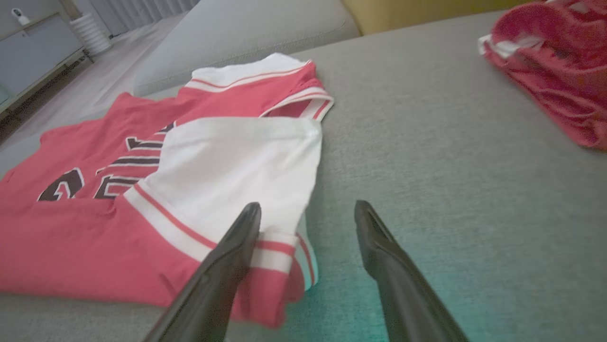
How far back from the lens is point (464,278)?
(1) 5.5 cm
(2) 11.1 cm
(2)
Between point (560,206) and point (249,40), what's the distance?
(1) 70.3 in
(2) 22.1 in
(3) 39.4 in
(2)
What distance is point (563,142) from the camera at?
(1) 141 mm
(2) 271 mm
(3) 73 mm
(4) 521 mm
(1)
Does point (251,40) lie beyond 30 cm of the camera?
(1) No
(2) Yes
(2)
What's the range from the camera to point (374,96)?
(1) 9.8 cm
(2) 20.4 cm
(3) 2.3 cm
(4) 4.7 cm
(2)
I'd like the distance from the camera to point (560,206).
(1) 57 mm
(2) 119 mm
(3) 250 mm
(2)
